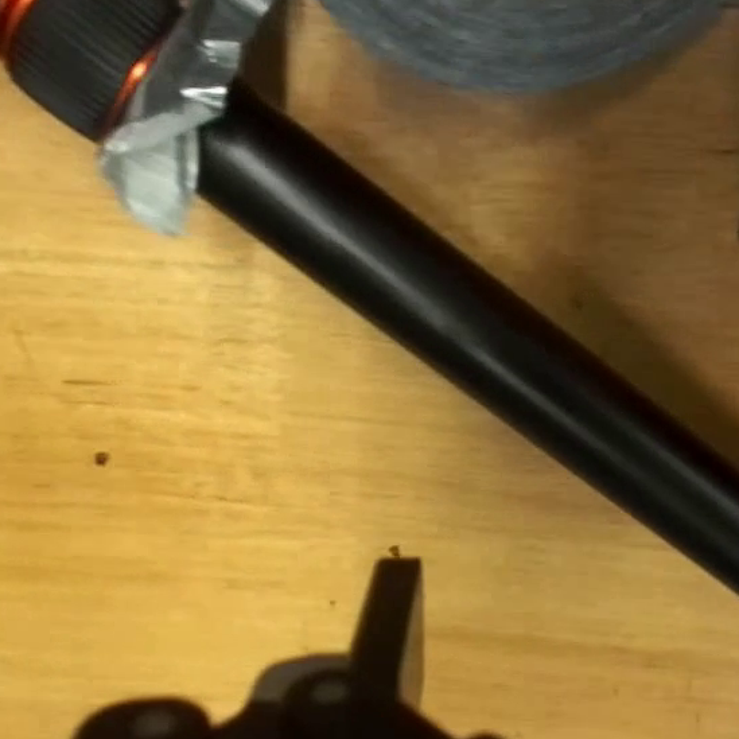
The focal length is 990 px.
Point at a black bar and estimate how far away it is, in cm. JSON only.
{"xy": [290, 191], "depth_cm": 22.2}
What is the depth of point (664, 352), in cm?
28.2
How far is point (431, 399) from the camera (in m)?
0.289
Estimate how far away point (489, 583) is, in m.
0.312
